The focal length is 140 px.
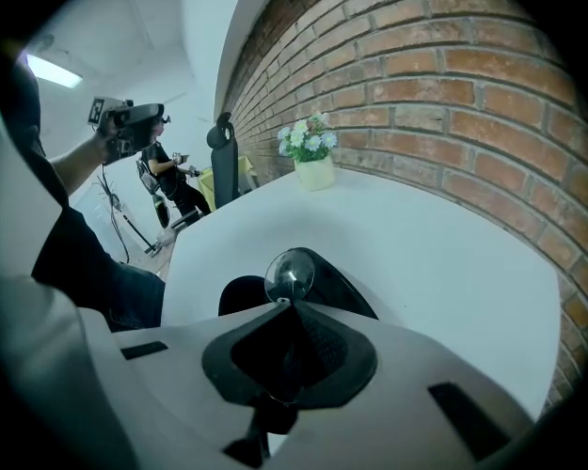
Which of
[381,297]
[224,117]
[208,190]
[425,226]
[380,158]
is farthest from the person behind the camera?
[208,190]

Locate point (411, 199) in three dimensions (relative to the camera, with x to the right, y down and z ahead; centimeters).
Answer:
(24.8, -7.3, 24.4)

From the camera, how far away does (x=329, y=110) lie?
0.347 meters

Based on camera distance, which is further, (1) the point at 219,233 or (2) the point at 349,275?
(1) the point at 219,233

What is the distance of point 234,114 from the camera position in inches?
44.17

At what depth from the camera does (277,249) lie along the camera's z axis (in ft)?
0.805

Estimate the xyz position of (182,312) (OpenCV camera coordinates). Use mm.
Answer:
(-188, 133, 187)

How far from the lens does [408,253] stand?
0.549 ft

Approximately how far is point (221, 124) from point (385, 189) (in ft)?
2.628

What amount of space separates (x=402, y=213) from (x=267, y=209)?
1.003 ft

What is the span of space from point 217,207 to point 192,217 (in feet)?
0.879

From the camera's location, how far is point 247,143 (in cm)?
125.7

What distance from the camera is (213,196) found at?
146.6 centimetres

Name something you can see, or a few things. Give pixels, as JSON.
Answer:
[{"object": "tabletop", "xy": [435, 246]}, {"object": "glasses case", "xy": [341, 283]}]

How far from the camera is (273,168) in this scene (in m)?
1.045

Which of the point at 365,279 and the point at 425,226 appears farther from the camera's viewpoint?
the point at 425,226

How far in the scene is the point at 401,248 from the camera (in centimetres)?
17.7

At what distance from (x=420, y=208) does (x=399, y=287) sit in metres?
0.184
